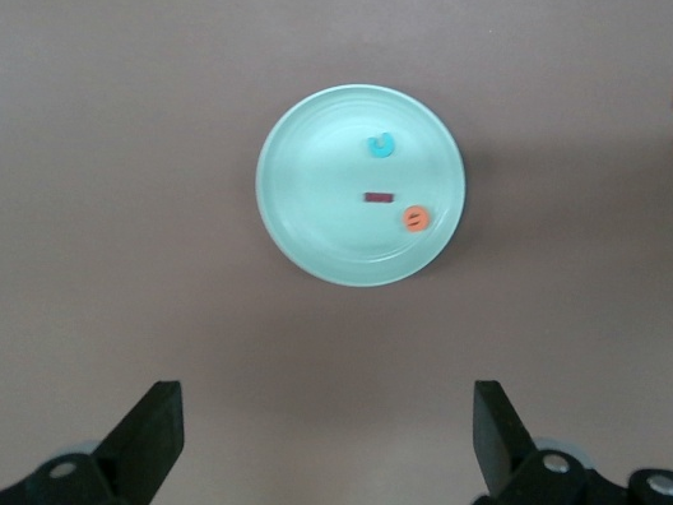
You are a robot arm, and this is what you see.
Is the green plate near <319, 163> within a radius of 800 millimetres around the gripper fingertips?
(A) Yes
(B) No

(A) Yes

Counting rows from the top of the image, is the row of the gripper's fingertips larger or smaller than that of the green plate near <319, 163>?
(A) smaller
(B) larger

(B) larger

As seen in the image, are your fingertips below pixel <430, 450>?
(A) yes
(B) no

(B) no

